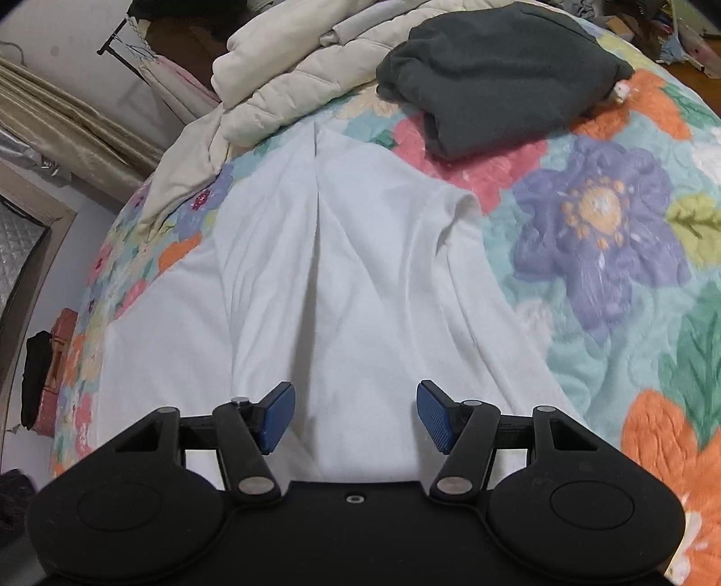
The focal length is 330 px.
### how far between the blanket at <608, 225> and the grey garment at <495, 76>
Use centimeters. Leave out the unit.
18.2

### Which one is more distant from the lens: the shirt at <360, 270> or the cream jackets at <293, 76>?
cream jackets

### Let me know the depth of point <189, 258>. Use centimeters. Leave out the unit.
40.4

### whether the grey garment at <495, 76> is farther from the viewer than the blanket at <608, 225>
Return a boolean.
True

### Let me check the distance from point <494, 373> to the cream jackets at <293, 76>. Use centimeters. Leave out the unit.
44.8

